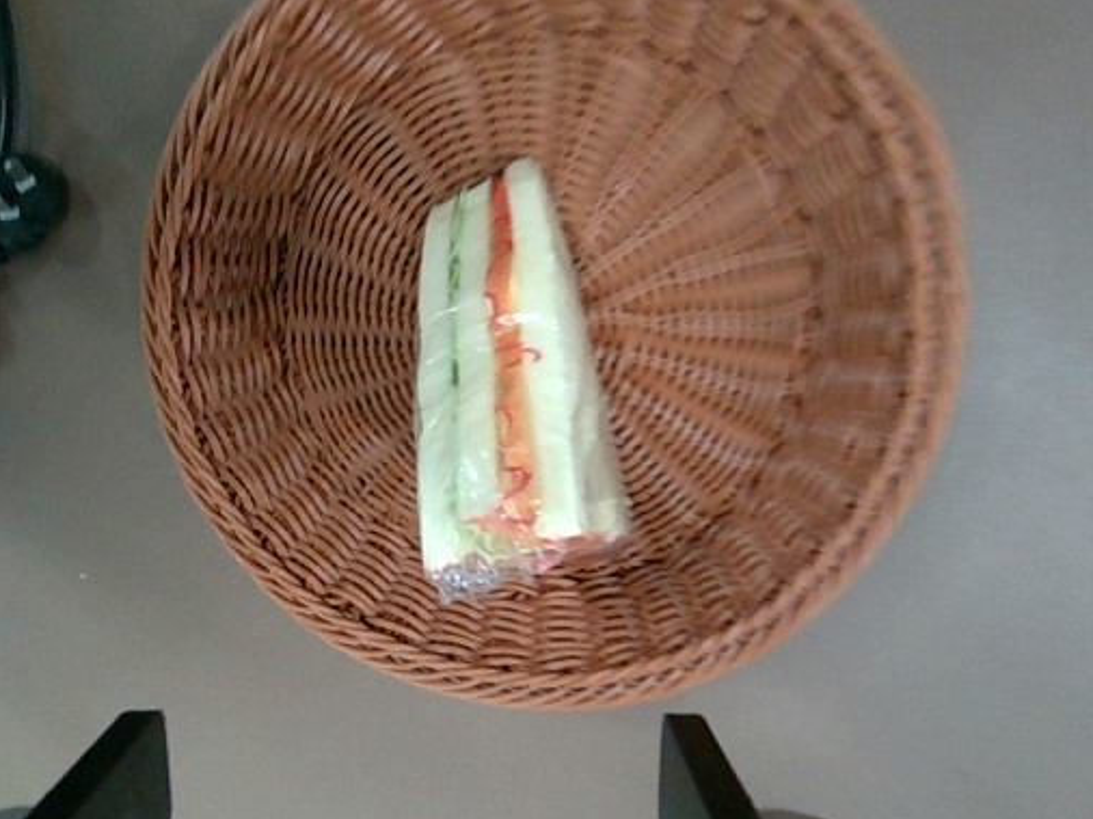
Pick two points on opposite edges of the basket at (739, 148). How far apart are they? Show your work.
Real span: about 29.2 cm
Edge pixels: (143, 317), (962, 317)
Apparent span = 962 - 143 = 819 px
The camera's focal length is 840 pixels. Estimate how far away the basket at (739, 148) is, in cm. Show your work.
Distance from the camera = focal length * real span / apparent span = 840 * 29.2 / 819 = 29.9 cm
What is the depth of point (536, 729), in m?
0.397
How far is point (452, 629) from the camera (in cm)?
35.0
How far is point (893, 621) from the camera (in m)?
0.352
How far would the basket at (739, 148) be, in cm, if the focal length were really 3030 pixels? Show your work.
Distance from the camera = focal length * real span / apparent span = 3030 * 29.2 / 819 = 108.0 cm
